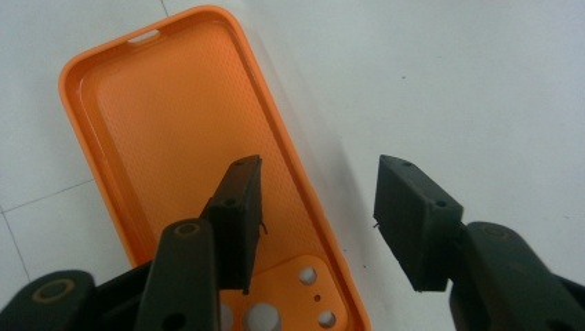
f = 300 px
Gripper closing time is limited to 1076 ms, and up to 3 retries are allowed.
Depth to the phone case at pixel (180, 131), please. [cm]
=> I'd estimate 12.5 cm.
What is the Euclidean distance between the surface at (534, 40) and the phone case at pixel (180, 131) in cm?
=> Roughly 16.2 cm.
Depth estimate for the surface at (61, 239), please. [cm]
=> About 12.5 cm from the camera.
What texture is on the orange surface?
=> fine, small repeating pattern
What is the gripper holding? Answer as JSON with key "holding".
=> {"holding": null}
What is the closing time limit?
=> 1076 ms
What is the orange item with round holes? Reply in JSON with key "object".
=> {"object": "phone case"}
